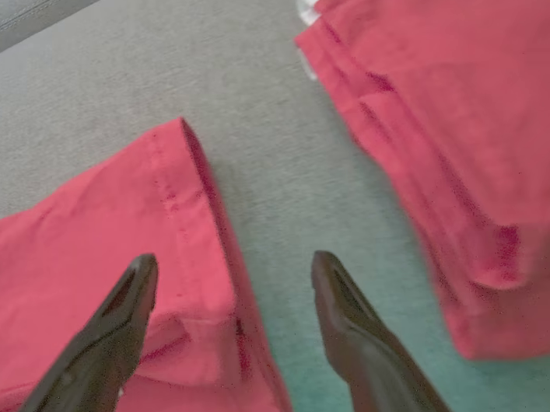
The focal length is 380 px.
Given the spot at [97, 80] and the spot at [250, 320], the farther one from the lens is the spot at [97, 80].
The spot at [341, 211] lies at roughly 162 mm from the camera.
Along the camera's viewing axis, the spot at [217, 157] is 186 mm out.
The depth at the spot at [366, 378] is 74 mm.
In camera coordinates, the spot at [295, 83] has a depth of 199 mm.
The depth of the spot at [139, 167] is 156 mm.
